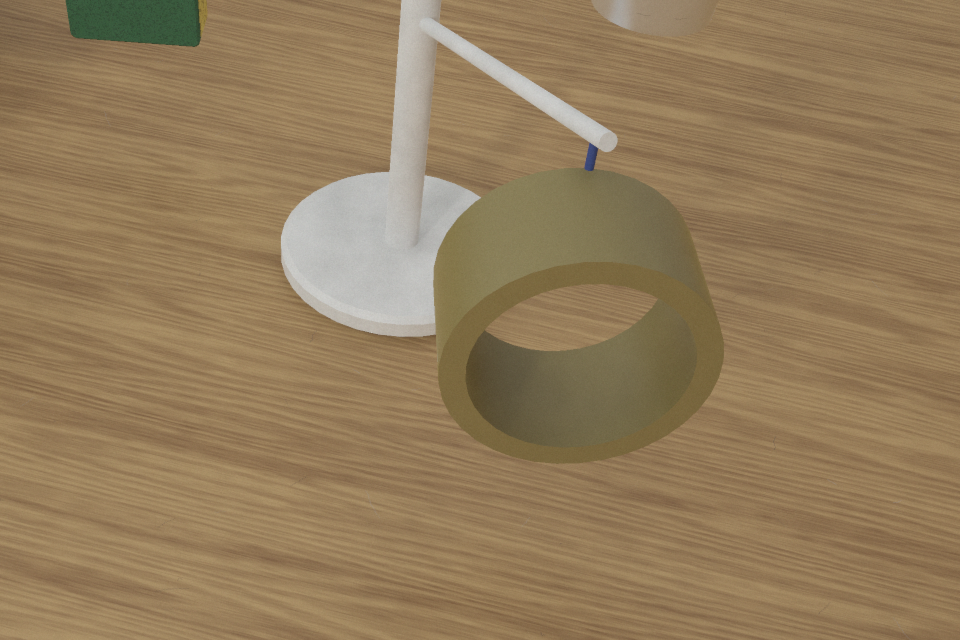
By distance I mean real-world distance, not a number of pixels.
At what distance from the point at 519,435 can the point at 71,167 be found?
360mm

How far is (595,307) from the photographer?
0.594 meters

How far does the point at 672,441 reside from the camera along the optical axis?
53.0cm

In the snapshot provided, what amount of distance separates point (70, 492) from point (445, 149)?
0.313m

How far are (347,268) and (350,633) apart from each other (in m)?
0.200

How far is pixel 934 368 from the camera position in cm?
58.8

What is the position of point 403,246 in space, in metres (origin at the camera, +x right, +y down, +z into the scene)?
(-0.040, -0.038, 0.588)

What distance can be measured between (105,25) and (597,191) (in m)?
0.346

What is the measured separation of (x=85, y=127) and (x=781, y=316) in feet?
1.340

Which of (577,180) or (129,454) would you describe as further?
(129,454)

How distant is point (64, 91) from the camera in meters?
0.685

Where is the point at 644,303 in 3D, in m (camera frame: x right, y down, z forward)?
(0.087, -0.009, 0.601)

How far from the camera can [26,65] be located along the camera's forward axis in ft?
2.301

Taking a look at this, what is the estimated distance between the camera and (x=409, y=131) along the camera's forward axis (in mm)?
540

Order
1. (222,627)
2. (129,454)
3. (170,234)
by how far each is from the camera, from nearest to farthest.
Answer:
1. (222,627)
2. (129,454)
3. (170,234)

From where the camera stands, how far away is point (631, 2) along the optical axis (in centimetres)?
52.6

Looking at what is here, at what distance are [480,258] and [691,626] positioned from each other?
192mm

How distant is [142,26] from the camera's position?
597 millimetres

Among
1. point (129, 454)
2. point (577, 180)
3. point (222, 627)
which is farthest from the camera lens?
point (129, 454)

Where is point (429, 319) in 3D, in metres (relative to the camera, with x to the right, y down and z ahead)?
(-0.025, 0.000, 0.555)

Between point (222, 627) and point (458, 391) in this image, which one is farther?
point (222, 627)

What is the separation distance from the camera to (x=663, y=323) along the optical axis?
1.341ft
